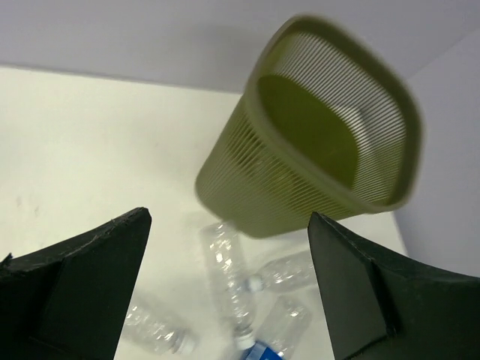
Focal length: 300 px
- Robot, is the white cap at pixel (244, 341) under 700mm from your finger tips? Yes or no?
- yes
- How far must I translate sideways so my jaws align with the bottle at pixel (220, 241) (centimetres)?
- left 3.2cm
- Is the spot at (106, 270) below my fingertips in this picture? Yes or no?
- yes
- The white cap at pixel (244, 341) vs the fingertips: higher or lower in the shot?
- lower
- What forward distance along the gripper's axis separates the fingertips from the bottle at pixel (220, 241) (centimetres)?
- about 18.7cm
